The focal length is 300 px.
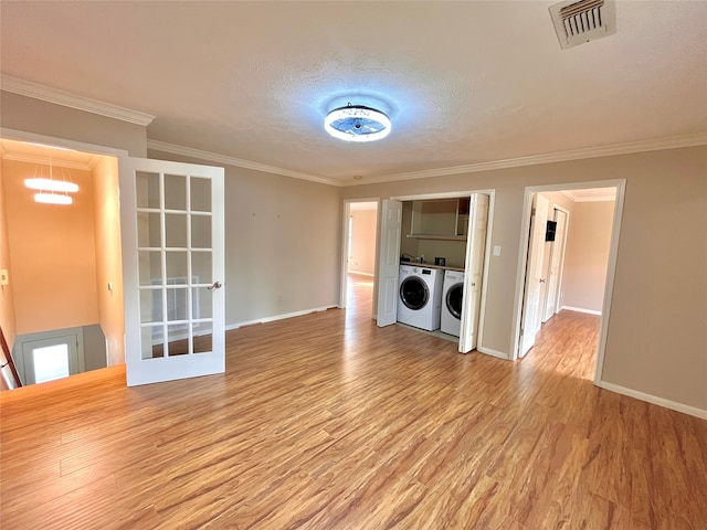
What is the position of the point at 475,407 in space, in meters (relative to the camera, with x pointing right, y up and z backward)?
(1.08, -1.26, -2.64)

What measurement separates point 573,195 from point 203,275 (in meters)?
6.81

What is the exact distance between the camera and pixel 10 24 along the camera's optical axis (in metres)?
1.48

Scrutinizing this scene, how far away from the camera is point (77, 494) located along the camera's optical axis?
5.32 ft

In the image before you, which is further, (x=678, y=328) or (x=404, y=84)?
(x=678, y=328)

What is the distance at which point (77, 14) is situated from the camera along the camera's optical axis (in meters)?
1.40

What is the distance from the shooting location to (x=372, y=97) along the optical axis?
210 cm

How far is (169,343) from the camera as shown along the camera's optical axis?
3.64 meters

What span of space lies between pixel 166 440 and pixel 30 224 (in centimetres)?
424

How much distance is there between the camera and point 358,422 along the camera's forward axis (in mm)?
2367

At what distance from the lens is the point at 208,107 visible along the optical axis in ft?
7.88

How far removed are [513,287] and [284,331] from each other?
3142 mm

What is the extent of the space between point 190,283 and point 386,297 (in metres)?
2.88

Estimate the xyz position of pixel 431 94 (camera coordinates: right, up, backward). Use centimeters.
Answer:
(53, 115, -202)

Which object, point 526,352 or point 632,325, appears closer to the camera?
point 632,325

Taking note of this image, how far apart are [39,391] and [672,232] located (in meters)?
5.71

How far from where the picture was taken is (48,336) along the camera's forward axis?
4.56 metres

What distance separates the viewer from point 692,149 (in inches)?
101

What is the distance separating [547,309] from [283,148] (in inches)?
207

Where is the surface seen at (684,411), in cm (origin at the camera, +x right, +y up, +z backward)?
(297, -131, -269)

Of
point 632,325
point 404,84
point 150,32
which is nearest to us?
point 150,32

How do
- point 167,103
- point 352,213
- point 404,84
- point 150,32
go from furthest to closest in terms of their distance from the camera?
point 352,213, point 167,103, point 404,84, point 150,32

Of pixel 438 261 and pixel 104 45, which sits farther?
pixel 438 261
